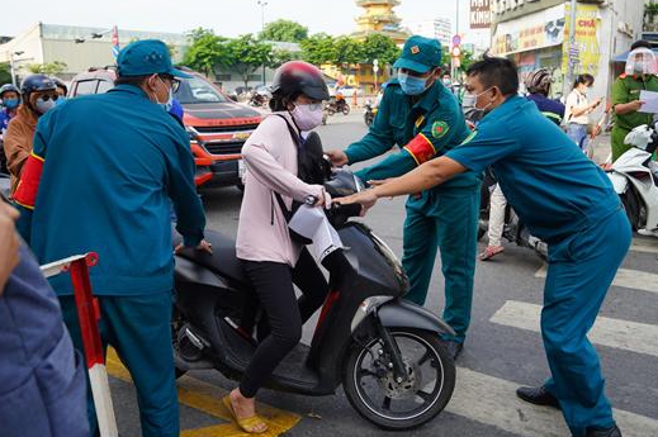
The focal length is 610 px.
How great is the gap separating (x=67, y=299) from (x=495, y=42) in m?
37.6

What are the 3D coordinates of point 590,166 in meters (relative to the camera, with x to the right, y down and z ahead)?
(1.23, -0.25, 2.85)

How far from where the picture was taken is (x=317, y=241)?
2.80 meters

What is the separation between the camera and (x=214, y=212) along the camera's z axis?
8.44m

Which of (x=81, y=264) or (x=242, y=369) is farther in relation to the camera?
(x=242, y=369)

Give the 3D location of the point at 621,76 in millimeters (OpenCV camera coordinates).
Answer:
(3514, -1704, 7240)

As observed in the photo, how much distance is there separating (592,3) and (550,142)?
26740 mm

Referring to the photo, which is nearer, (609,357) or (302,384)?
(302,384)

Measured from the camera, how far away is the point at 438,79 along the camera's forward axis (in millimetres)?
3723

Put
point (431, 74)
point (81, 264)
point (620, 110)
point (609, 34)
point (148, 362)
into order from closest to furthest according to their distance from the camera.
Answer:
point (81, 264) → point (148, 362) → point (431, 74) → point (620, 110) → point (609, 34)

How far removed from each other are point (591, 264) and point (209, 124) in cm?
654

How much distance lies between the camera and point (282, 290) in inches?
114

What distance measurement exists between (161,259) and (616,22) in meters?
29.8

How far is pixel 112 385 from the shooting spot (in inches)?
142

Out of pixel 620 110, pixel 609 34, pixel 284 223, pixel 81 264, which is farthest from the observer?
pixel 609 34

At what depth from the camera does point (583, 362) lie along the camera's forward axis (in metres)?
2.72

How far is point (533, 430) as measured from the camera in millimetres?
3095

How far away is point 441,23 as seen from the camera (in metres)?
45.3

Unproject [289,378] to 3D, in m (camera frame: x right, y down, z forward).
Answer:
(-0.20, 0.81, 3.08)

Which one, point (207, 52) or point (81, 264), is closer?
point (81, 264)

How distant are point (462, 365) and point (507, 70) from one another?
1868 millimetres

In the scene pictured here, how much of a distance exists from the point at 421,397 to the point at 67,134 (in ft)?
6.86

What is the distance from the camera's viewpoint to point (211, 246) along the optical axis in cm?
322
